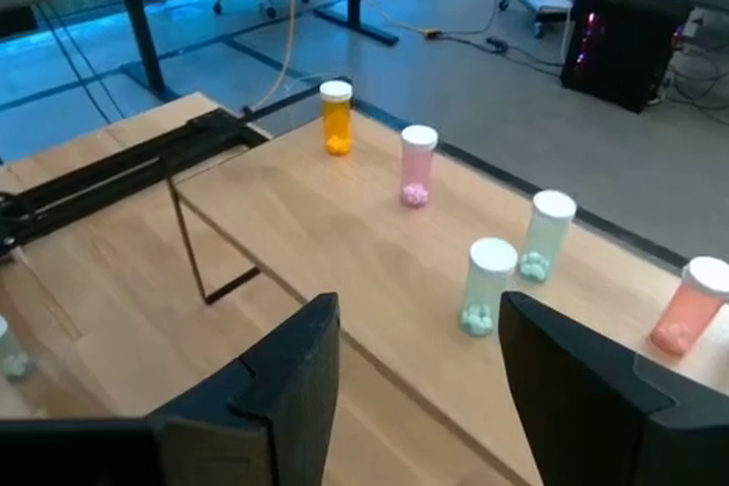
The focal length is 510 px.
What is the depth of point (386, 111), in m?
2.56
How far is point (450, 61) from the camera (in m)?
3.03
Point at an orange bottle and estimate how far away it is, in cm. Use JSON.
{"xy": [336, 117], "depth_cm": 43.8}
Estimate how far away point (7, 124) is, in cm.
241.7
